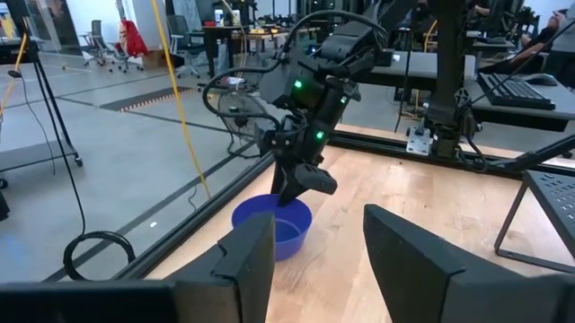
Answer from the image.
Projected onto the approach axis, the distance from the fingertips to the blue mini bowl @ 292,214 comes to 32 centimetres.
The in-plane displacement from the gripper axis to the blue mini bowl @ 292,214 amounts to 1 centimetre left and 18 centimetres down.
